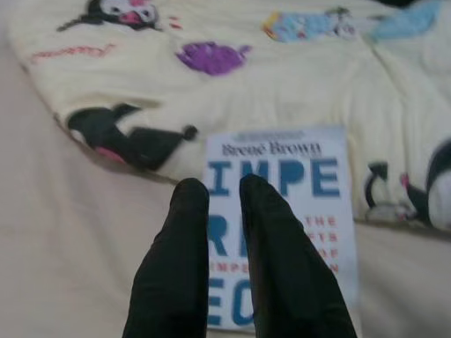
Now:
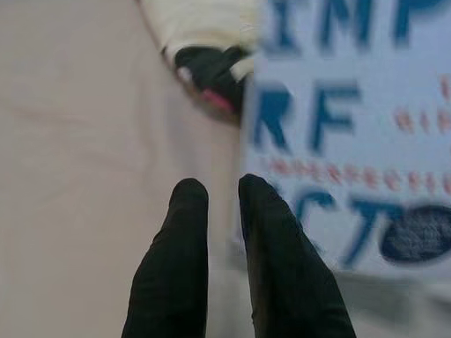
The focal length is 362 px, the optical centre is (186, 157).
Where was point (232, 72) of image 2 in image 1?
[119, 128]
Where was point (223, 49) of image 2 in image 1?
[109, 109]
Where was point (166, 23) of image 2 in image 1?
[55, 91]
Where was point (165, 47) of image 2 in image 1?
[56, 113]
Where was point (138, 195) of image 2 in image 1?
[50, 254]
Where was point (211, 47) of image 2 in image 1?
[99, 108]
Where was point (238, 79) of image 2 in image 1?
[126, 133]
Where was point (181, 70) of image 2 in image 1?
[74, 132]
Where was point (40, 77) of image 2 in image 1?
out of view
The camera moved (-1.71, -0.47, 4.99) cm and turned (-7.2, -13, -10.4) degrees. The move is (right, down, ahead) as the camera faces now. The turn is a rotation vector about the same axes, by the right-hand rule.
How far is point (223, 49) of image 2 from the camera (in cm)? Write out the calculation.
Same point in image 1: (109, 109)
Lens distortion: small
Corrected for the turn = (109, 109) rotated by (7.2, 13, 10.4) degrees = (205, 57)
Parallax in x = 205 - 223 = -18 px
Pixels from centre = 205 - 186 = 19 px
Depth = (focal length * move right - pixels from centre * move ahead) / parallax = (362 * (-1.71) - 19 * 4.99) / (-18) = (-619.02 - 94.81) / (-18) = -713.83 / (-18) = 39.7 cm
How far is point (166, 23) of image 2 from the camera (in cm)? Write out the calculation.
Same point in image 1: (55, 91)
Lens distortion: small
Corrected for the turn = (55, 91) rotated by (7.2, 13, 10.4) degrees = (157, 32)
Parallax in x = 157 - 166 = -9 px, too small to triangulate
Estimated depth ≈ 48.1 cm
